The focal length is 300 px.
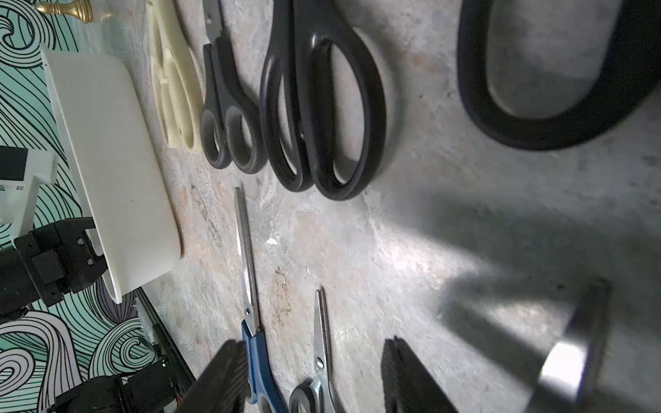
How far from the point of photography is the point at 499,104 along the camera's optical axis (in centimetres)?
7.2

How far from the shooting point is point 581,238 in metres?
0.072

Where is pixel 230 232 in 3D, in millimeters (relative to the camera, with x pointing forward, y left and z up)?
(212, 71, -17)

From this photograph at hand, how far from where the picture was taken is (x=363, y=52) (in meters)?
0.086

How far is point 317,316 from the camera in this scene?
0.152 metres

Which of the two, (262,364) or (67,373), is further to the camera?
(67,373)

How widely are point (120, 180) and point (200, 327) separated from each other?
17.3 centimetres

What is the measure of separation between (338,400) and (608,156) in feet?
0.505

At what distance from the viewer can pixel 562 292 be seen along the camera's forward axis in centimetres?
7.8

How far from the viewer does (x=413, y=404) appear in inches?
3.24

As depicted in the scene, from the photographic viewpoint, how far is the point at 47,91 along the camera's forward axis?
20.16 inches

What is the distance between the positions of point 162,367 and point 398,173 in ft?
1.765

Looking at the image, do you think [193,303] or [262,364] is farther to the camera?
[193,303]

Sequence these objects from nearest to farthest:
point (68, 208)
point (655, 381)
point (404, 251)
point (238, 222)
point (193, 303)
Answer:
1. point (655, 381)
2. point (404, 251)
3. point (238, 222)
4. point (193, 303)
5. point (68, 208)

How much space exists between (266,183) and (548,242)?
119 mm

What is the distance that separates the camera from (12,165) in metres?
0.278

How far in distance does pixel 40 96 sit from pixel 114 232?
0.484 m

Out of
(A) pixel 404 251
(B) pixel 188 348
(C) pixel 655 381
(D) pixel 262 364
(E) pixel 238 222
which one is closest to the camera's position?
(C) pixel 655 381

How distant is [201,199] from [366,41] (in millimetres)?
188

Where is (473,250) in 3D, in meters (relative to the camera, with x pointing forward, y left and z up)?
(0.090, -0.040, -0.011)

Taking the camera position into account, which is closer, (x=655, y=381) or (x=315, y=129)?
(x=655, y=381)

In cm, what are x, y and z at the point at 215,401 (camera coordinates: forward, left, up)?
(7.6, 2.8, -4.4)

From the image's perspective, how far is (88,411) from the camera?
1.319 feet
